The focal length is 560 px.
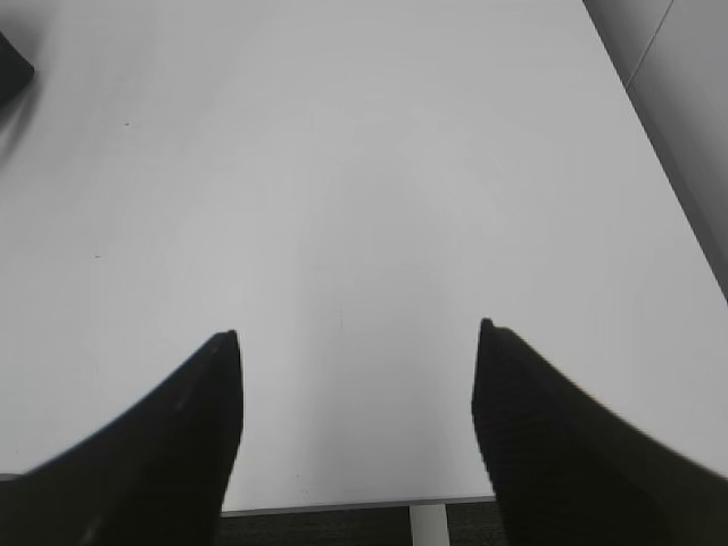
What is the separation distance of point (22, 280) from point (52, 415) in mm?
101

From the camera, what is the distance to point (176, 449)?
7.9cm

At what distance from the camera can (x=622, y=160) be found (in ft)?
1.503

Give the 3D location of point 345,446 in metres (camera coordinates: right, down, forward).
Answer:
(-0.012, 0.112, 0.322)

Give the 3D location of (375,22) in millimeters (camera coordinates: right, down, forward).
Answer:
(9, -225, 548)

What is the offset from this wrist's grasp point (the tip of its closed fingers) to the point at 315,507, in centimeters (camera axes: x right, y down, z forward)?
(-2.6, 11.3, 18.3)

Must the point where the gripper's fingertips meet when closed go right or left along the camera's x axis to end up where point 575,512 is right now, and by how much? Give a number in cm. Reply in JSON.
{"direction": "right", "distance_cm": 2.9}

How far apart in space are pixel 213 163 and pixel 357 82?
15.1cm

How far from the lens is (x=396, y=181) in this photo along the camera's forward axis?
43.5cm

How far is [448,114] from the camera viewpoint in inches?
18.92

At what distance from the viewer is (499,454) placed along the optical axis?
0.348ft

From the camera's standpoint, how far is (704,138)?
0.468 m

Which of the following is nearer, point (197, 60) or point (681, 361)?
point (681, 361)

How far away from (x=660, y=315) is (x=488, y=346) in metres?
0.319

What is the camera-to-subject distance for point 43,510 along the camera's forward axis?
61 millimetres

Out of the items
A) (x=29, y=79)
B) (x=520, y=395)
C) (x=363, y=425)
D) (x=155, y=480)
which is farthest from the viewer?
(x=29, y=79)

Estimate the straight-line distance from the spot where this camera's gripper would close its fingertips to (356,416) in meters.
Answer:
0.223

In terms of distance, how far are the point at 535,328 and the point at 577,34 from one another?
33.3 cm

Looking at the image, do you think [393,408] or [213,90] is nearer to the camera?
[393,408]

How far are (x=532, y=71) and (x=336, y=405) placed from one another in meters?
0.360

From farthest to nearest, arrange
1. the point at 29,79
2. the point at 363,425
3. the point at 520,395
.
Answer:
the point at 29,79 > the point at 363,425 > the point at 520,395

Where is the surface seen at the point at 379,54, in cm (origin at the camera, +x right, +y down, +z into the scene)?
(1.2, -18.5, 52.1)

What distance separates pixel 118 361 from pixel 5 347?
7.1cm

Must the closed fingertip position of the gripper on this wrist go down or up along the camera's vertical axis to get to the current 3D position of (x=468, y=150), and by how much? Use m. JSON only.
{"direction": "up", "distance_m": 0.109}

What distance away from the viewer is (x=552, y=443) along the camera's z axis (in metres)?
0.082

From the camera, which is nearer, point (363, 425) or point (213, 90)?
point (363, 425)

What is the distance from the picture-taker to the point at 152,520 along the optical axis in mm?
69
